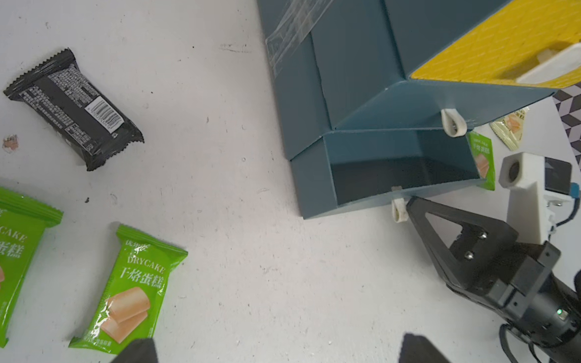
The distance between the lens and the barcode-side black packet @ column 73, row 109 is 22.7 centimetres.
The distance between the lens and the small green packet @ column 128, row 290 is 22.8 centimetres.
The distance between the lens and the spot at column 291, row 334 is 30.3 centimetres.
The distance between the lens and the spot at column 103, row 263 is 23.5 centimetres.
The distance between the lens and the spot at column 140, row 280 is 23.4 centimetres.
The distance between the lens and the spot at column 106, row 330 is 21.8 centimetres.
